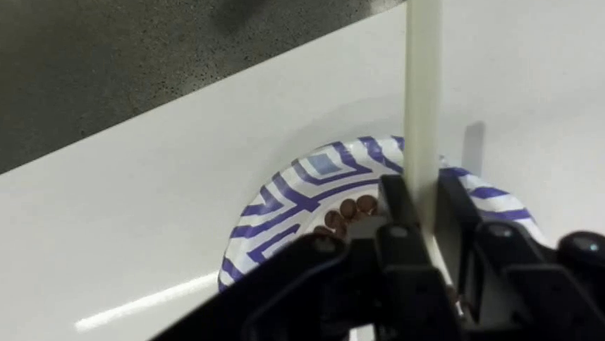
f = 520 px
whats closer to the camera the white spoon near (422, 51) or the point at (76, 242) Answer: white spoon near (422, 51)
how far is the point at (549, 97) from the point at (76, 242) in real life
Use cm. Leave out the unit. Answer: 25.7
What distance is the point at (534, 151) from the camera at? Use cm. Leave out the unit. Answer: 23.4
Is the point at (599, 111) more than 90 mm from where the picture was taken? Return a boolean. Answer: true
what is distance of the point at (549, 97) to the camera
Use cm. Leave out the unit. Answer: 23.0
